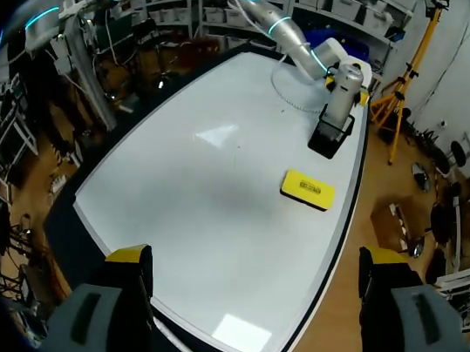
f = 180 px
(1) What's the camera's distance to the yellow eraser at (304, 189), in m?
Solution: 0.355
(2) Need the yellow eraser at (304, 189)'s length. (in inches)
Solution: 4.3
